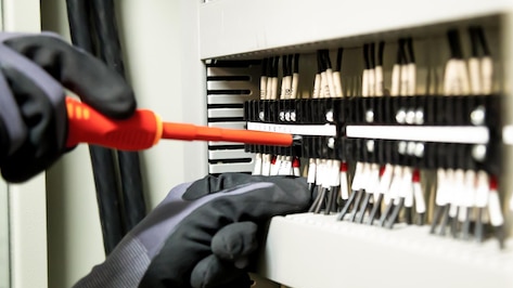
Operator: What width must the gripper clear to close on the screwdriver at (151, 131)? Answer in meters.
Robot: Roughly 0.029 m
